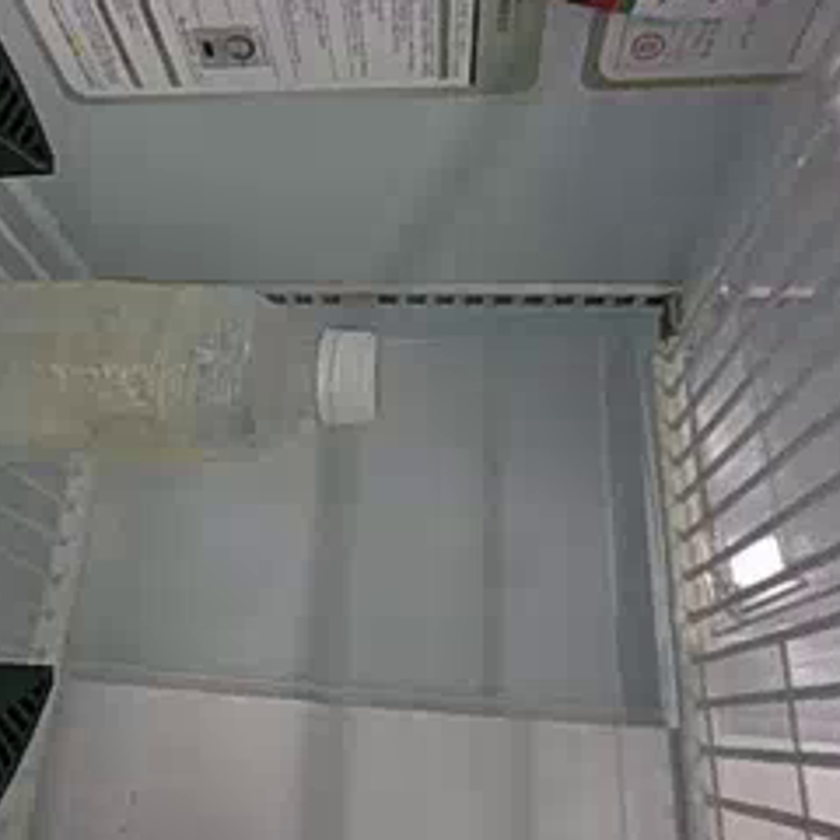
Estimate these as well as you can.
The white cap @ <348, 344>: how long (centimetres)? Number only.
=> 2.8
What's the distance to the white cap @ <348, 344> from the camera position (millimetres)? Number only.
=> 236
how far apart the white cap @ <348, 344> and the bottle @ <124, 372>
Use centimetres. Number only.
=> 6.9
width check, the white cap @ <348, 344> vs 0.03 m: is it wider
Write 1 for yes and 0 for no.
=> 0
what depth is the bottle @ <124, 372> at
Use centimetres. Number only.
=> 23.0
